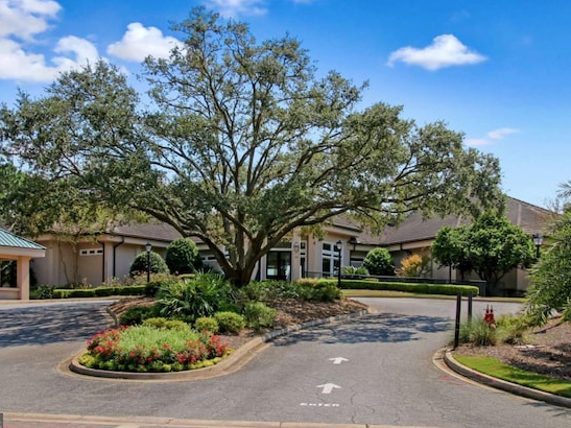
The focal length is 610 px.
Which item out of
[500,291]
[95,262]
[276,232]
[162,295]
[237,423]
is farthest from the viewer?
[95,262]

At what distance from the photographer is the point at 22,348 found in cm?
1601

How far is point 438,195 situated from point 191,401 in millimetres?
14348

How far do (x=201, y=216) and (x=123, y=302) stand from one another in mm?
7645

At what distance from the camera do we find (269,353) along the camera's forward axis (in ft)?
49.8

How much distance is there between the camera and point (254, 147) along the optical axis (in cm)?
2163

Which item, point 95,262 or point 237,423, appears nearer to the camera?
point 237,423

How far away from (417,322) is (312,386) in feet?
35.2

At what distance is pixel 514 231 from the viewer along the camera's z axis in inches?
1303

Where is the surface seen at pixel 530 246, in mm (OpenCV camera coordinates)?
(13056, 1750, 32623)

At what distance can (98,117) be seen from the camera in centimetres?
1867

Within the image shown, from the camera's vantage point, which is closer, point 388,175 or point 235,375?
point 235,375

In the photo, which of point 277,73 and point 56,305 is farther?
point 56,305

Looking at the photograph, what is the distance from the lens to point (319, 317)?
21.2 m

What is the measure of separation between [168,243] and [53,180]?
25410 millimetres

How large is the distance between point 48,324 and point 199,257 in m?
21.4

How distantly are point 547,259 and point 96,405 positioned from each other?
931cm

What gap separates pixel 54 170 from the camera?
20.1 m

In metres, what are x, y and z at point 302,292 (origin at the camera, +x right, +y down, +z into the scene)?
(0.66, 3.13, 24.13)

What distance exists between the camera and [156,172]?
18839 millimetres

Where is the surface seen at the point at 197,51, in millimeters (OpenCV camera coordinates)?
(-3089, -5716, 21258)

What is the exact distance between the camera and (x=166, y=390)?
1118 centimetres

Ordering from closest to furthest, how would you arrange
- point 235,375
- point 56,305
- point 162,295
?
point 235,375, point 162,295, point 56,305
